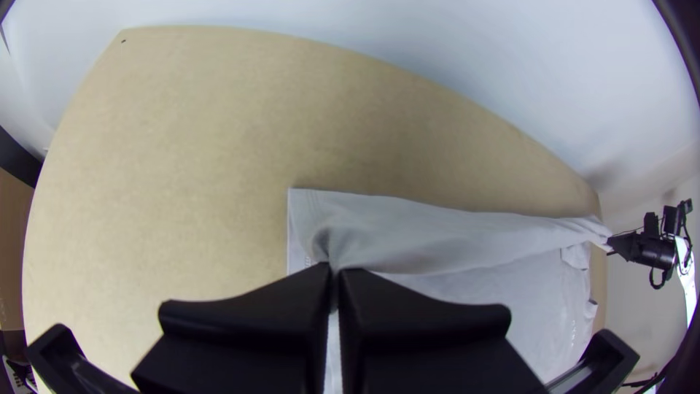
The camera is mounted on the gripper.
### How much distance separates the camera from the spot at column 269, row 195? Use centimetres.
18.0 cm

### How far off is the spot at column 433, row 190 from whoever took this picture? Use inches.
9.0 in

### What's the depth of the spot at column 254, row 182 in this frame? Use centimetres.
17.9 cm

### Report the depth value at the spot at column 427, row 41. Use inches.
9.6 in

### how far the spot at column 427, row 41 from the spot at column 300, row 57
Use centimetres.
15.4 cm

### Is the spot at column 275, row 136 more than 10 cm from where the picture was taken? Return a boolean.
true

